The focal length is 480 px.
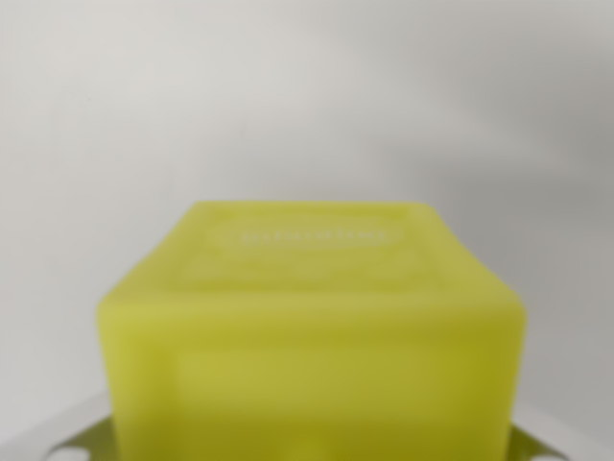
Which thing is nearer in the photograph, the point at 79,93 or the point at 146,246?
the point at 79,93

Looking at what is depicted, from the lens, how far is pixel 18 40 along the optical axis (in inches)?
9.00

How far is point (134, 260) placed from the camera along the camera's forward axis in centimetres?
25.9

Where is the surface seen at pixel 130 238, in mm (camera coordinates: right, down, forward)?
(-96, 3, 255)

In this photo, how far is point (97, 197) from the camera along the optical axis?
0.818ft

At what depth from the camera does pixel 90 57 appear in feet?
0.755

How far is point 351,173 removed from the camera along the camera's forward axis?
0.243 m

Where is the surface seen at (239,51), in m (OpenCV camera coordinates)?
(-0.035, -0.084, 0.228)

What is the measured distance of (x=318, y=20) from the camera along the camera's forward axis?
22.4cm

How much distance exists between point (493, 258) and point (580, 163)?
6.2 centimetres

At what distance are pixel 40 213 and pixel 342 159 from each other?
0.158m

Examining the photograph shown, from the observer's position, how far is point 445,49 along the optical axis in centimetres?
22.6

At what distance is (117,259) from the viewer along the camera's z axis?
0.849 ft

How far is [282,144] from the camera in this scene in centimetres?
24.0

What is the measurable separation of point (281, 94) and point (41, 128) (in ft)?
0.391

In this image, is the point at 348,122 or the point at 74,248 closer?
the point at 348,122

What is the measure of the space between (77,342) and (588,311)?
0.281 metres

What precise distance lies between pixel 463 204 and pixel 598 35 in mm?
96

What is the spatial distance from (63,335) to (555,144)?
0.912 feet

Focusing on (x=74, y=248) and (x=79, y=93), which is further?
(x=74, y=248)

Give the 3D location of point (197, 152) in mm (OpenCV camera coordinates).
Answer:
(-58, -40, 242)
